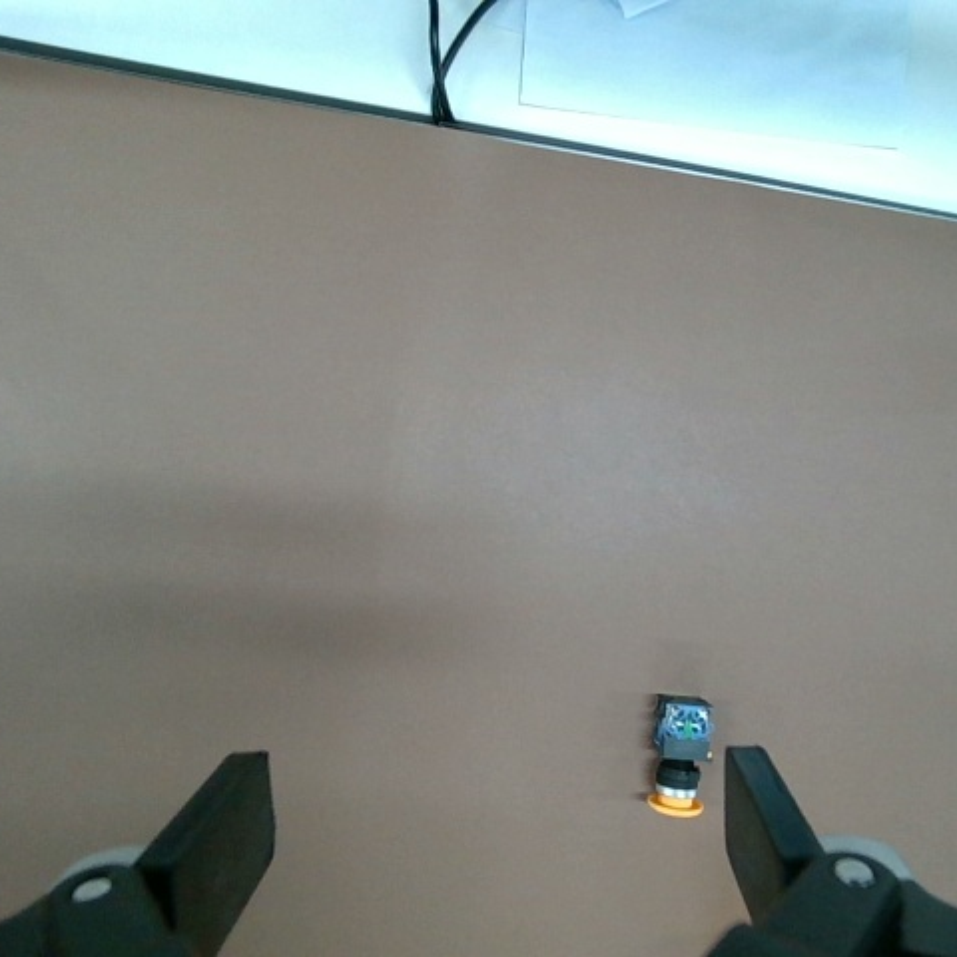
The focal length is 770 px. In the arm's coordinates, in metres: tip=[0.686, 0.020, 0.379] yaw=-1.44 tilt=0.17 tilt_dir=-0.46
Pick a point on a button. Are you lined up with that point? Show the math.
Button: at (680, 754)
Spot straight below the gripper: (479, 578)
Error right in the picture ≈ 0.137 m
Error up in the picture ≈ -0.122 m
Picture right, in the arm's axes = (cos(yaw), sin(yaw)) = (cos(-1.44), sin(-1.44)) = (0.130, -0.991)
Picture up, in the arm's axes = (-sin(yaw), cos(yaw)) = (0.991, 0.130)
Move = error right × picture right + error up × picture up = 0.137 × (0.130, -0.991) + (-0.122) × (0.991, 0.130) = (-0.103, -0.152) m
Target = tip + move = (0.686, 0.020) + (-0.103, -0.152) = (0.583, -0.132) m
Distance to move = √((-0.103)² + (-0.152)²) = 0.184 m
Lined up (within 0.02 m)? 0.184 ≥ 0.02, so no
